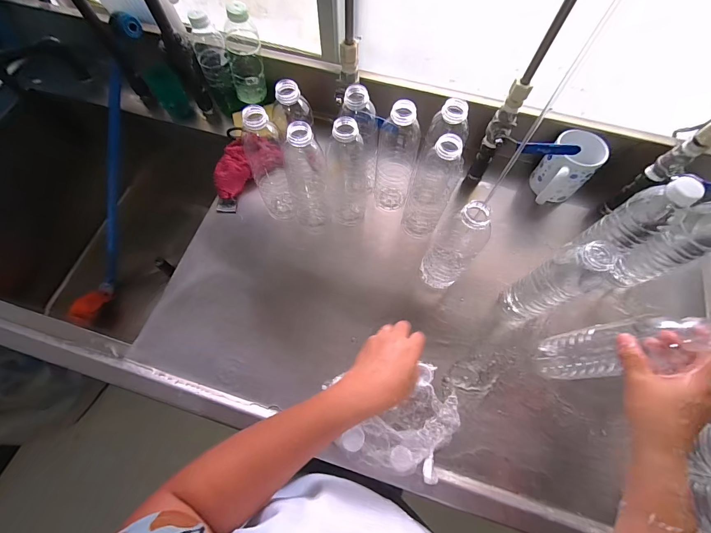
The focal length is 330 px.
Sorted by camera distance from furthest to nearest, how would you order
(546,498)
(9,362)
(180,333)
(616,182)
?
(9,362) → (616,182) → (180,333) → (546,498)

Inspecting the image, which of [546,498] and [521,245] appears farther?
[521,245]

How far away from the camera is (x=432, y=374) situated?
0.493 metres

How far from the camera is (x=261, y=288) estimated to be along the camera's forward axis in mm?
546

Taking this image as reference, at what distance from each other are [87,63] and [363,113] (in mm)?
690

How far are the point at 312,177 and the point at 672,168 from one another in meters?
0.541

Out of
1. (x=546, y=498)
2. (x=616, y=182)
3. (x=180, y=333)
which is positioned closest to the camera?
(x=546, y=498)

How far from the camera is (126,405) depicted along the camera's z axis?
4.817ft

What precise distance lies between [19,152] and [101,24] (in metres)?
0.465

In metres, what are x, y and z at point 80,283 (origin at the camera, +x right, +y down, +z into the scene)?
(-0.822, 0.052, 0.983)

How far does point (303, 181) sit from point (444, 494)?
1.657 ft

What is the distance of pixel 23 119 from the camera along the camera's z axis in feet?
2.612

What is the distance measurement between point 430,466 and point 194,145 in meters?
0.949

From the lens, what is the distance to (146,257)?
0.924m

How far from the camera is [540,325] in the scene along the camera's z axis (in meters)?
0.522

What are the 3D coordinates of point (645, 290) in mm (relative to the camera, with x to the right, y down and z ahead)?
(476, 39, 540)

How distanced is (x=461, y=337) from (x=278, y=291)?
0.307 meters

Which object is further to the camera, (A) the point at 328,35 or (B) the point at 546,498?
(A) the point at 328,35

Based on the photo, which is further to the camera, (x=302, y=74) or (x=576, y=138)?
(x=302, y=74)

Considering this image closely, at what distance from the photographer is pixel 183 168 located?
926 mm

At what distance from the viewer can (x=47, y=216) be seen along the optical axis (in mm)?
926

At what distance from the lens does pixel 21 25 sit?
2.276 feet

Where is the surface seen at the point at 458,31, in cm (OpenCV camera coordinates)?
(18.9, -43.1, 60.5)
